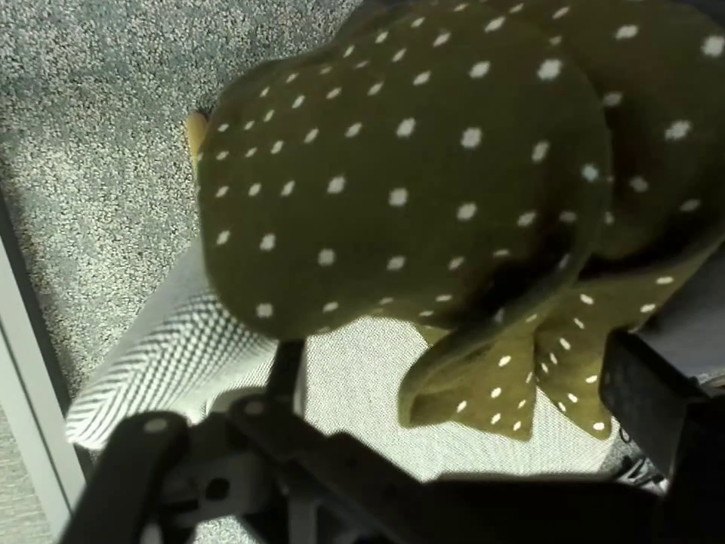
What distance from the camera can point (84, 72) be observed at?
0.834 meters

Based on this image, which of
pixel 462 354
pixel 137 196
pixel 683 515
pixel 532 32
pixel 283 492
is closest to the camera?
pixel 683 515

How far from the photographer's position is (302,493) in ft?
0.299

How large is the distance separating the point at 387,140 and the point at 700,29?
0.214ft

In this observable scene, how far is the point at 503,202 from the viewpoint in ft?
0.392

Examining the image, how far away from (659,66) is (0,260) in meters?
0.989

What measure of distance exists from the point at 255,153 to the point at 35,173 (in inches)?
35.23

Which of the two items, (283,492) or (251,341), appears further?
(251,341)

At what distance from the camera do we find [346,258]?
12.8 cm

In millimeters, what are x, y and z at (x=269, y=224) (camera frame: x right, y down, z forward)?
(-23, -12, 134)

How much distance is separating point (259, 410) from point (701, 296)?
0.397 ft

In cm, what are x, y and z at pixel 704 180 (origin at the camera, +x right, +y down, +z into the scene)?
(7.0, -1.9, 11.5)

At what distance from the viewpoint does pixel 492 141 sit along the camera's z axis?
11.8cm

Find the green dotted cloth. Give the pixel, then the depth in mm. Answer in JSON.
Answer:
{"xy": [395, 190], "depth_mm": 124}

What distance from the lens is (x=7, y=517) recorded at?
1.048 m

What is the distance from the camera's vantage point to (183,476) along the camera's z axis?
0.343 ft

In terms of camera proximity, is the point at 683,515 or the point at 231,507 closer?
the point at 683,515

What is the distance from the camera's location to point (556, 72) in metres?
0.114
